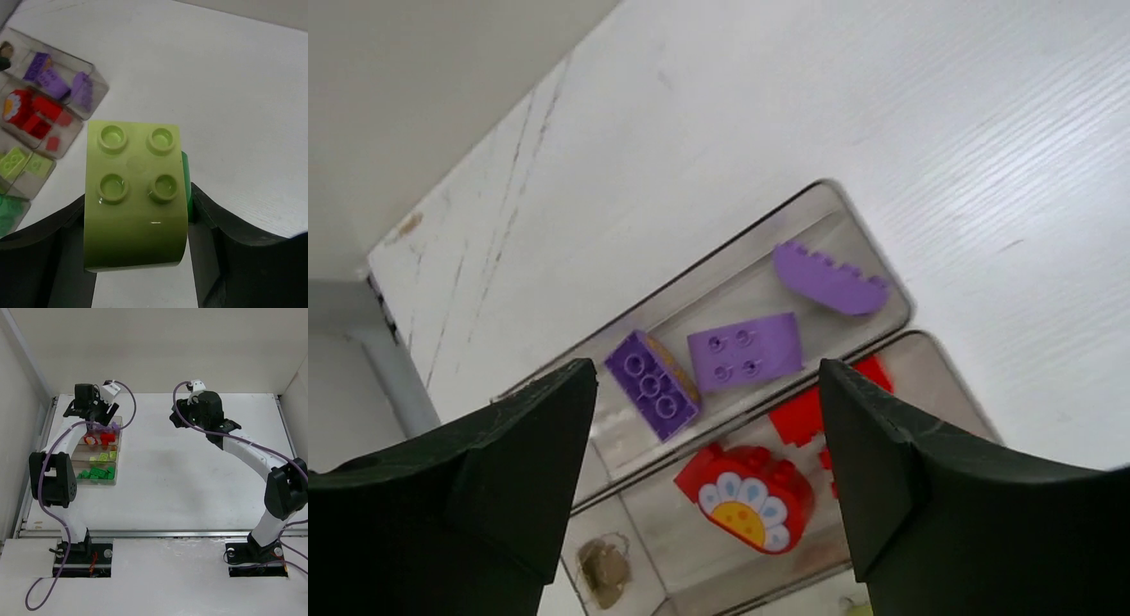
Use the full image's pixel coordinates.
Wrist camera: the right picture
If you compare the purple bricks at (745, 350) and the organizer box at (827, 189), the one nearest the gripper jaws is the purple bricks.
